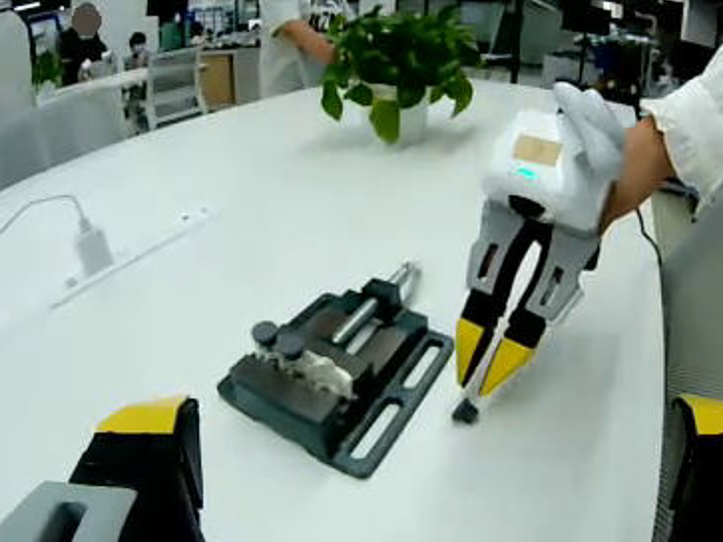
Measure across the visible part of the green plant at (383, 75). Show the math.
Real size ≈ 27.7 cm
Opposite edges: (322, 77), (462, 73)
Apparent size = sqrt((462 - 322)^2 + (77 - 73)^2) = 140 px
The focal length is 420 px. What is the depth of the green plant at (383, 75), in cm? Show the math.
Distance from the camera = focal length * real size / apparent size = 420 * 27.7 / 140 = 83.1 cm
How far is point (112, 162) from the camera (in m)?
0.74
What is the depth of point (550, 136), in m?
0.22
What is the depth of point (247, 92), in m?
4.29
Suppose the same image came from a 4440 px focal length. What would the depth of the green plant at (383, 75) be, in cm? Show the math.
Distance from the camera = focal length * real size / apparent size = 4440 * 27.7 / 140 = 878.5 cm
